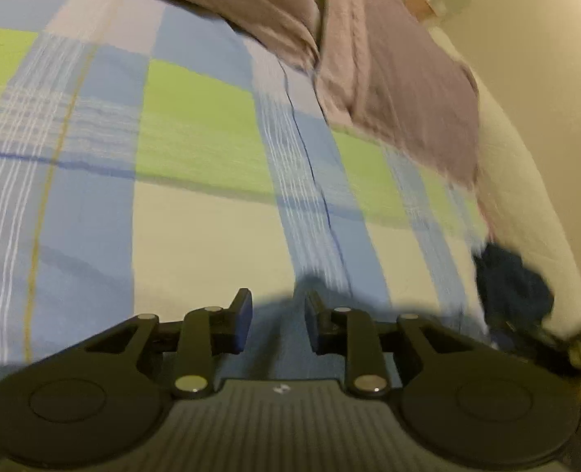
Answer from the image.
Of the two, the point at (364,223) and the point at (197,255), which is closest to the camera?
The point at (197,255).
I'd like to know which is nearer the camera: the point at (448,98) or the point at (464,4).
The point at (448,98).
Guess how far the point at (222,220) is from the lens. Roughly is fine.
254 millimeters.
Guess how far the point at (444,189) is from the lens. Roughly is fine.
699 millimeters.
